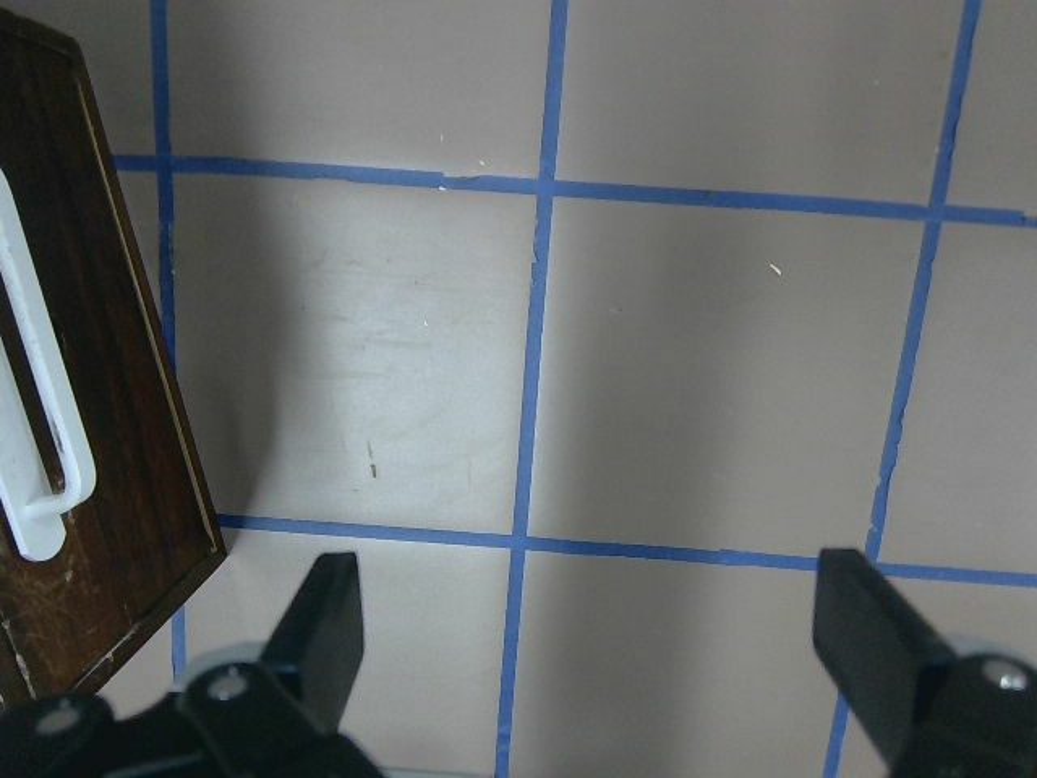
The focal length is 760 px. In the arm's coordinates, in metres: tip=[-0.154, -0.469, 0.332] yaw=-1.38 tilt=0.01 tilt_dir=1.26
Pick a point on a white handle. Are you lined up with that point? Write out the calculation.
White handle: pixel (34, 509)
Spot straight below the gripper: (567, 343)
Offset right in the image ≈ -0.241 m
Offset up in the image ≈ -0.048 m
Image right, in the arm's axes = (cos(yaw), sin(yaw)) = (cos(-1.38), sin(-1.38)) = (0.190, -0.982)
Image up, in the arm's axes = (-sin(yaw), cos(yaw)) = (0.982, 0.190)
Move = offset right * image right + offset up * image up = -0.241 * (0.190, -0.982) + (-0.048) * (0.982, 0.190) = (-0.093, 0.228) m
New position = tip + move = (-0.154, -0.469) + (-0.093, 0.228) = (-0.247, -0.241) m
Distance to move = sqrt((-0.093)^2 + 0.228^2) = 0.246 m
Lined up (within 0.02 m)? 0.246 >= 0.02, so no
